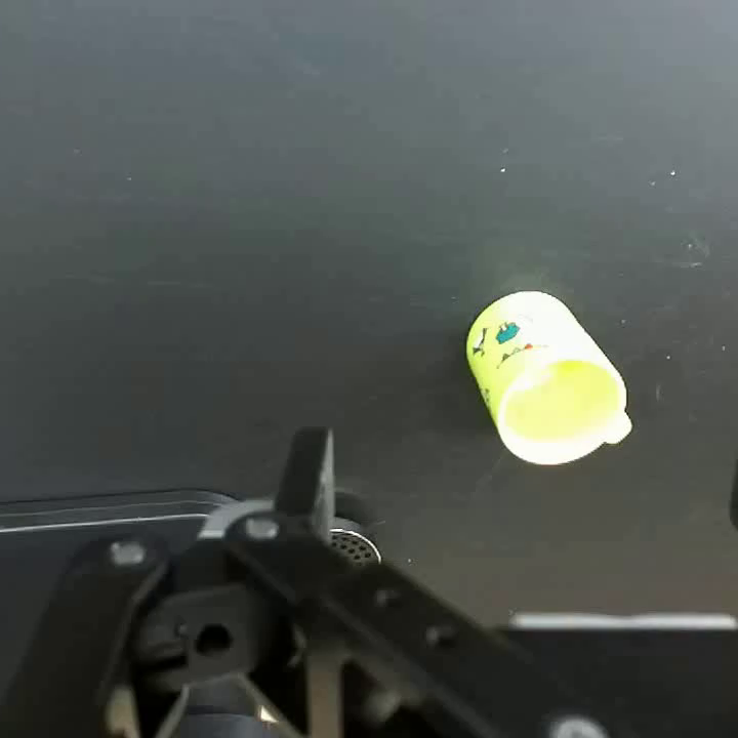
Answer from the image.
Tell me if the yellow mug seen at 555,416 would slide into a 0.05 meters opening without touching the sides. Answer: No
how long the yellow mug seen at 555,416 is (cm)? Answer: 12.5 centimeters
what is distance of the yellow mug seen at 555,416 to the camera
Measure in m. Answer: 0.545 meters
